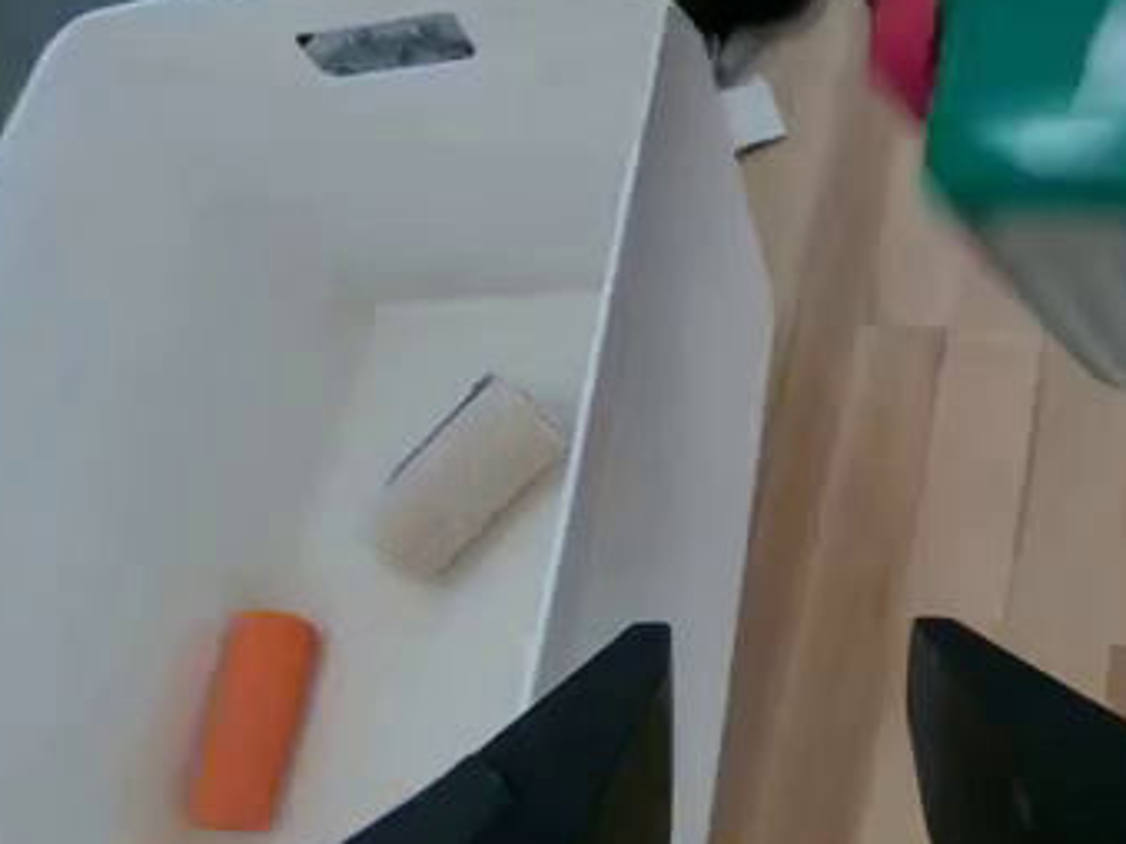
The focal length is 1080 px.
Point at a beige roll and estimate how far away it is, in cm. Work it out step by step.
Position in the image: (469, 470)
Edges: (381, 558), (534, 405)
Size in the image = sqrt((534 - 381)**2 + (558 - 405)**2) = 216 px
Actual size ~ 10.8 cm
Depth = focal length * actual size / size in the image = 1080 * 10.8 / 216 = 54.0 cm
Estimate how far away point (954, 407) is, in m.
0.505
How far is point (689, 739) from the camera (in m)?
0.421
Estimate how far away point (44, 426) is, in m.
0.464
